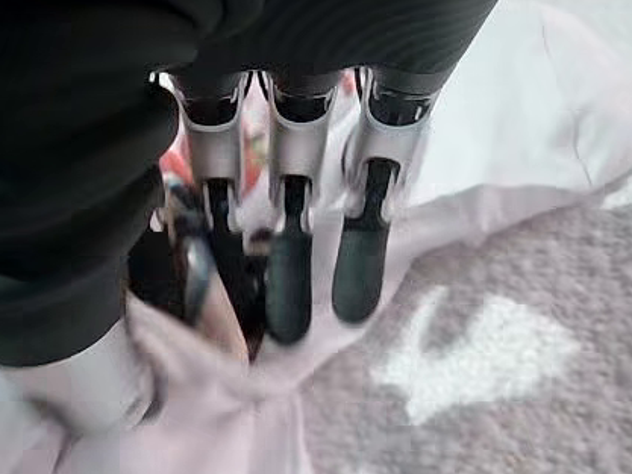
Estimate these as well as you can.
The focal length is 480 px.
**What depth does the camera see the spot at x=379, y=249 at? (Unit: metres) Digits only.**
0.149

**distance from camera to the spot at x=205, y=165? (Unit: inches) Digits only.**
5.6

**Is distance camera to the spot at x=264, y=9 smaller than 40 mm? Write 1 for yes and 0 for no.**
0

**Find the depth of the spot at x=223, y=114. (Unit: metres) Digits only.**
0.133

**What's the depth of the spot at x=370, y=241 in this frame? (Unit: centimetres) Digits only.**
14.9

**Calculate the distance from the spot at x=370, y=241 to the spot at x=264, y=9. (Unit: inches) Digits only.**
3.3

